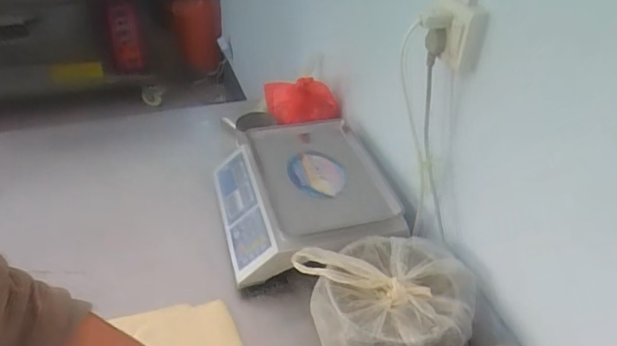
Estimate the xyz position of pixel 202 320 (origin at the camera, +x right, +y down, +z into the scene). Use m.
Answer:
(-0.180, 0.250, 0.827)

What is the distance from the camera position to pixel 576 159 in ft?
2.310

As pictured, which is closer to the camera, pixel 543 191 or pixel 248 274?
pixel 543 191

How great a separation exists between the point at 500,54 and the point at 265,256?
497mm

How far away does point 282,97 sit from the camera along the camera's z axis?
1183 millimetres

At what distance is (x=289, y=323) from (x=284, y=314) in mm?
18

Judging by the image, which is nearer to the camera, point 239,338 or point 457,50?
point 457,50

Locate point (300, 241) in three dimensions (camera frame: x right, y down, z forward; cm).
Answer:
(-1.4, 11.8, 84.2)

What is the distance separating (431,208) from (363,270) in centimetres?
20.0

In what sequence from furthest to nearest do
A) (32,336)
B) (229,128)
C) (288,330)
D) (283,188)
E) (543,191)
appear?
(229,128)
(283,188)
(288,330)
(543,191)
(32,336)

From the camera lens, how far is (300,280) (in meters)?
0.871

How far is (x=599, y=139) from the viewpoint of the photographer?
26.63 inches

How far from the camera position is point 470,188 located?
80.8 cm

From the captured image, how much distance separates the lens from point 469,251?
0.826 m

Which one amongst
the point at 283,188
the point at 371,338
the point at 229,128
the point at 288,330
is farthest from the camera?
the point at 229,128

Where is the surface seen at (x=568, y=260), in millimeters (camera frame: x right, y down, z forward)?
(387, 130, 729)

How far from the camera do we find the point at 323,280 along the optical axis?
76.3 cm

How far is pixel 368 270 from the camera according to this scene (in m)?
0.753

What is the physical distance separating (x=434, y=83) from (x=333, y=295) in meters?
0.361

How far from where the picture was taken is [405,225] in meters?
0.862

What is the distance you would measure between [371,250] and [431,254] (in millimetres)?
94

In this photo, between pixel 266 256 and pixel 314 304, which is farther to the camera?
pixel 266 256

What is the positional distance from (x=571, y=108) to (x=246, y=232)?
585 millimetres
